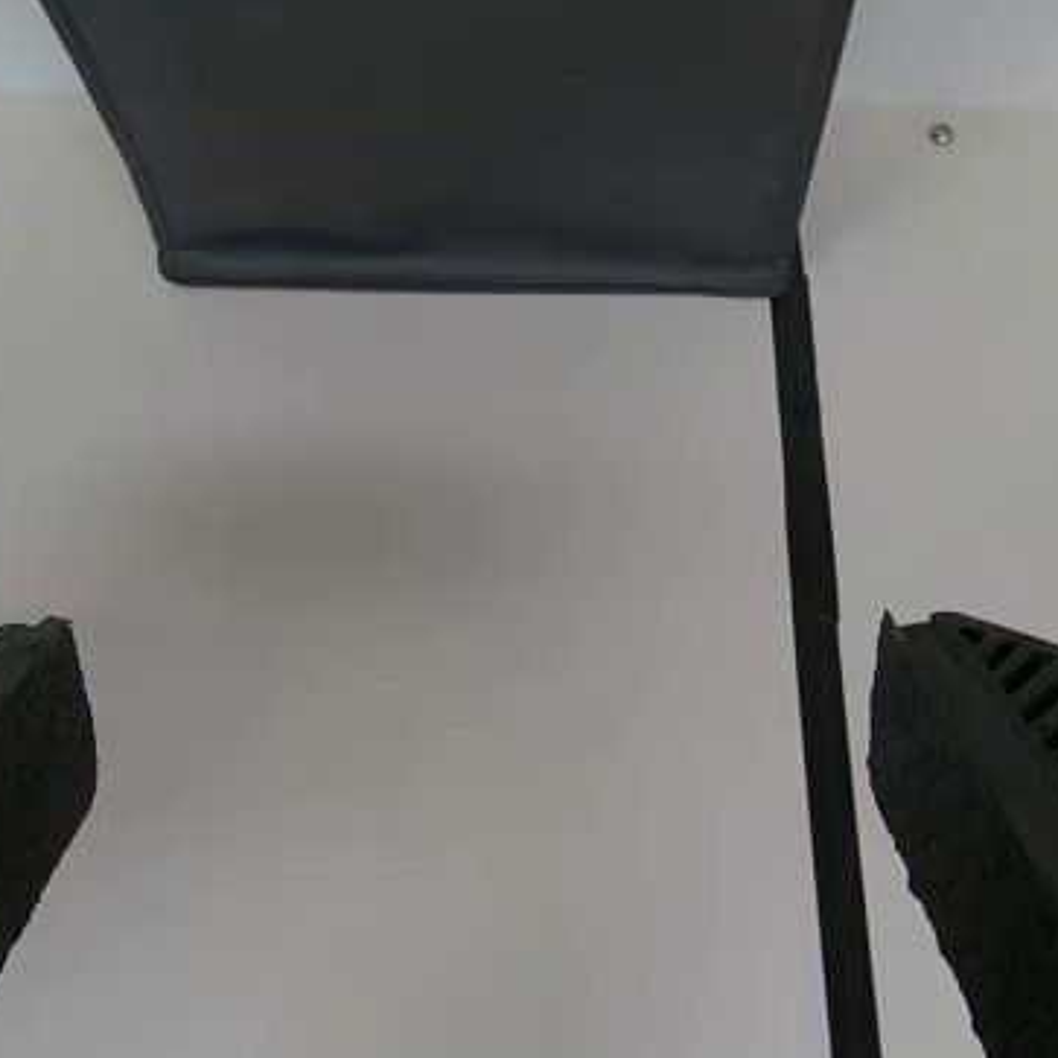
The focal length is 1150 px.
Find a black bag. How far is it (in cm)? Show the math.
Pixel: (397, 83)
Edges: (88, 85), (832, 85)
Span in pixels = 832 − 88 = 744 px
True span ≈ 28.7 cm
Distance = focal length × true span ÷ span in pixels = 1150 × 28.7 ÷ 744 = 44.4 cm
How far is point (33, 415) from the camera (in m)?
0.505
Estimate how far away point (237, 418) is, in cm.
50.6
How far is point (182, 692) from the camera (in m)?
0.452
